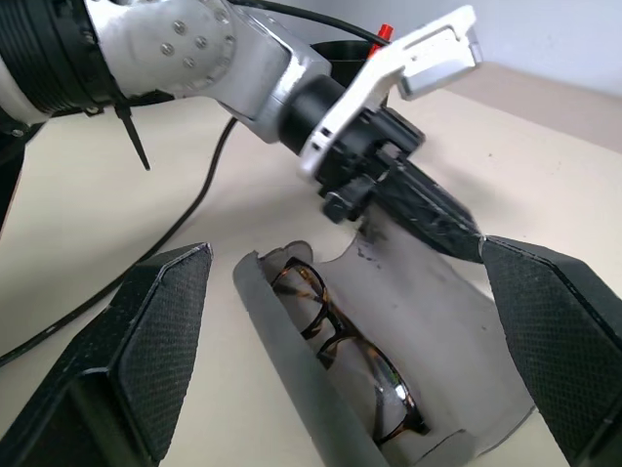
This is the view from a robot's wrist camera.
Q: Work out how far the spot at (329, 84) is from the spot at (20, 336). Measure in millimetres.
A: Roughly 242 mm
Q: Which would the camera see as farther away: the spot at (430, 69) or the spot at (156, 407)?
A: The spot at (430, 69)
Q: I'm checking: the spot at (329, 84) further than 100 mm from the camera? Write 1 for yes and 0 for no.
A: 1
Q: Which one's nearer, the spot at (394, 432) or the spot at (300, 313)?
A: The spot at (394, 432)
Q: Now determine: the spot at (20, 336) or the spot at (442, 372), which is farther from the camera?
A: The spot at (20, 336)
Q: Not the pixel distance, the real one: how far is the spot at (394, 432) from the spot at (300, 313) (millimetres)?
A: Roughly 86 mm
